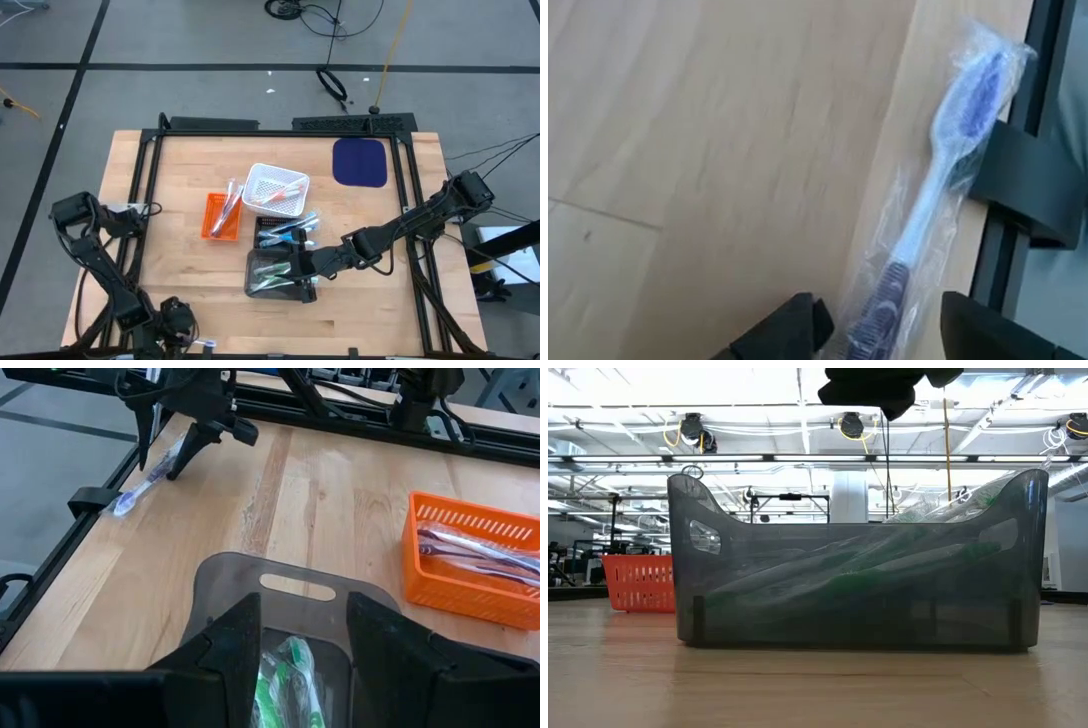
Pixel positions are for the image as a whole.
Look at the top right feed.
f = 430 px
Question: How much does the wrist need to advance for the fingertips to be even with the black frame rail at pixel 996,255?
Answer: approximately 2.3cm

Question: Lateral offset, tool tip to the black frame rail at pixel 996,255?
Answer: right by 3.9cm

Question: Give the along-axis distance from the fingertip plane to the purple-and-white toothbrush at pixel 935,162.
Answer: approximately 2.1cm

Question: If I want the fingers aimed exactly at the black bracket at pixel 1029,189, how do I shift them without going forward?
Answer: right by 4.7cm / up by 2.5cm

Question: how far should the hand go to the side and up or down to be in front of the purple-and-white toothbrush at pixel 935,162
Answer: right by 1.8cm / up by 3.3cm

